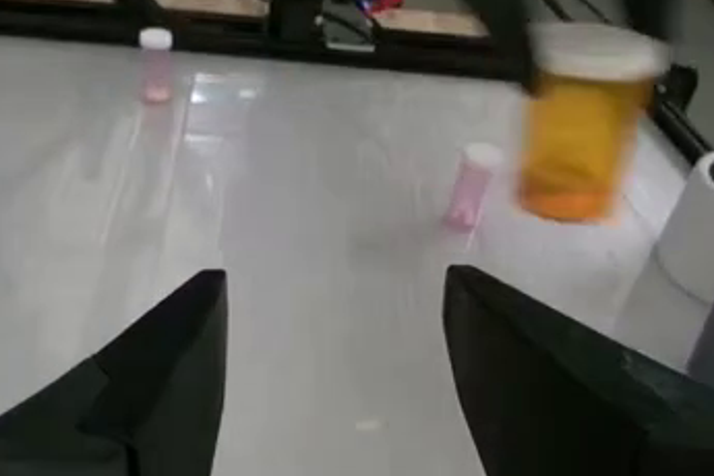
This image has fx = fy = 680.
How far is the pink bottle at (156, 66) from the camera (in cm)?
58.0
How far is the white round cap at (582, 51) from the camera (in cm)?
24.2
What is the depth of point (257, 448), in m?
0.333
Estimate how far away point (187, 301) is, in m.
0.093
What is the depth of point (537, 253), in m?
0.478
